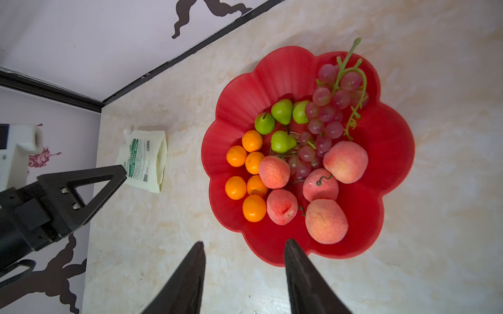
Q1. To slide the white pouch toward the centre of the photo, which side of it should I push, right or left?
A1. left

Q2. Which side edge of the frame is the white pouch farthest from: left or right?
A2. right

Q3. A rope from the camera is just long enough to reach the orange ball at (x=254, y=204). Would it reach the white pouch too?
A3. no

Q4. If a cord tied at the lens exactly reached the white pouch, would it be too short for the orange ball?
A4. no

